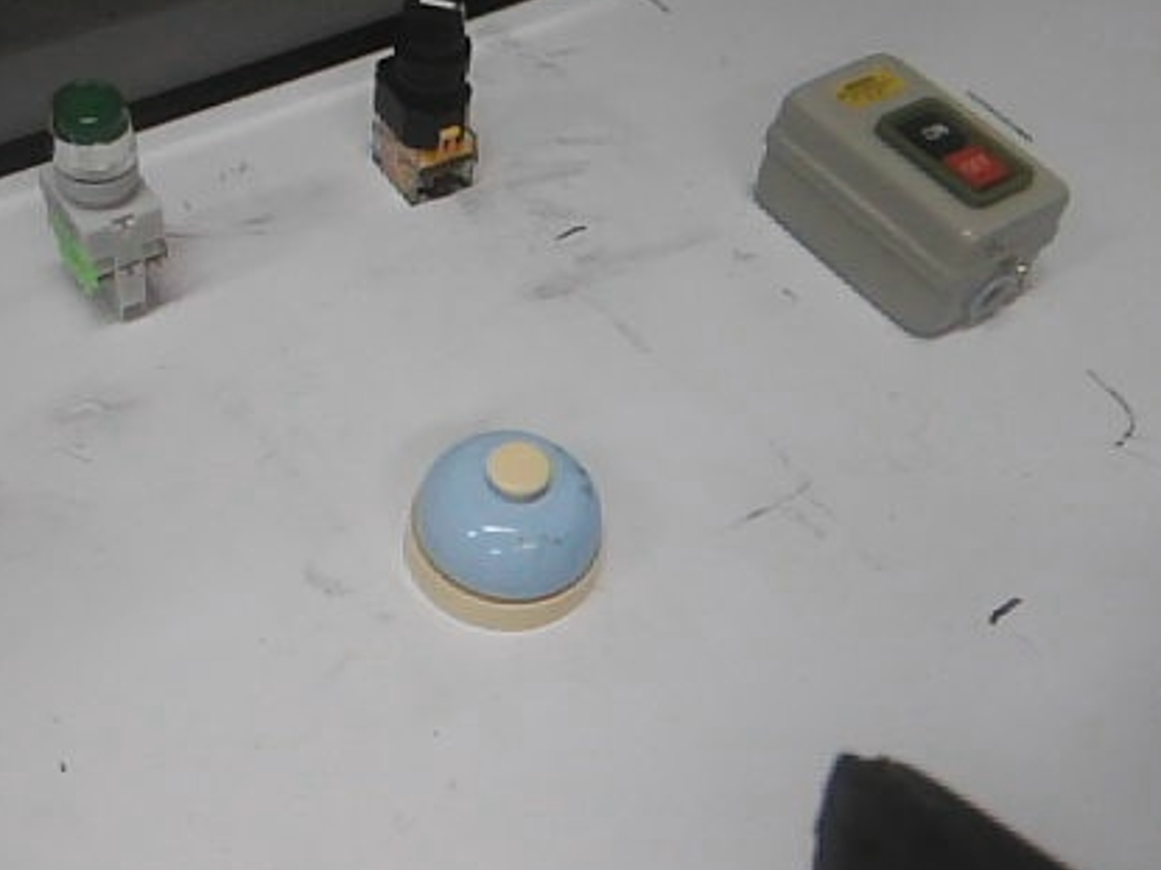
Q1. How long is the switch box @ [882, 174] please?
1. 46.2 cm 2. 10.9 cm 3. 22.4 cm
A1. 2

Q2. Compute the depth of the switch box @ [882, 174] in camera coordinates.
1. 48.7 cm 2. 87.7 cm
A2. 1

